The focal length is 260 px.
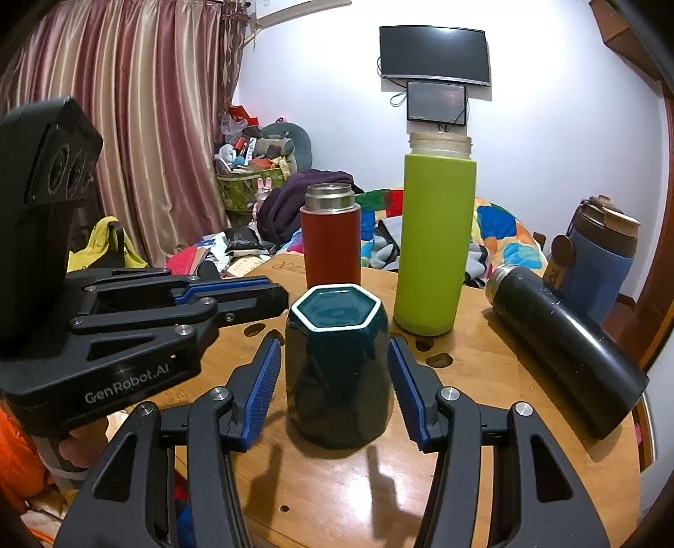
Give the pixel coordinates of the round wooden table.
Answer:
[487, 484]

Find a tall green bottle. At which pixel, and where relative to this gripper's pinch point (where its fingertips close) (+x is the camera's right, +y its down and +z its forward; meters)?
(433, 241), offset (0.081, -0.068, 0.068)

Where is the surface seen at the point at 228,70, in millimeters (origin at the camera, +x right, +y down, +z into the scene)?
(-920, -1878, 1634)

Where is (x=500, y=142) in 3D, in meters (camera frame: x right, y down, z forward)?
(1.135, -0.919, 1.283)

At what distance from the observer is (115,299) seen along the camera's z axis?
102mm

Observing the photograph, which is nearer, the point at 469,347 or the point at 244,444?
the point at 244,444

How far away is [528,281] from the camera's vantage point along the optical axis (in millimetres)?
201

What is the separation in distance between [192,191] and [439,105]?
1851mm

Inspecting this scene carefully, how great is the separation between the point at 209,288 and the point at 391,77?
1913 mm

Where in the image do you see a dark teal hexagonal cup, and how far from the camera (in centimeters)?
[338, 371], 11.8 centimeters

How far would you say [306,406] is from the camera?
0.434 feet

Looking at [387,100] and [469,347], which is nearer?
[469,347]

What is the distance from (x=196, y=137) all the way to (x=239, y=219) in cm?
78.2

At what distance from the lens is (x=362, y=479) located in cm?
12.2

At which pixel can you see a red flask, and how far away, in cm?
[330,241], 24.5 cm

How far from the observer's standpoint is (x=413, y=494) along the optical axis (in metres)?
0.11

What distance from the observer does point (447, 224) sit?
18.6 centimetres

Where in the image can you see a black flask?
(565, 345)

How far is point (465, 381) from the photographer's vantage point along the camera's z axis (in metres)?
0.18

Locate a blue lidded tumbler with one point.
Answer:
(598,256)

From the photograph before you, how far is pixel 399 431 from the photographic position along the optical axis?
0.15 meters

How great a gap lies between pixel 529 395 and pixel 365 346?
16.9 cm

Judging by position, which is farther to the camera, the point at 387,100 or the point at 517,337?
the point at 387,100
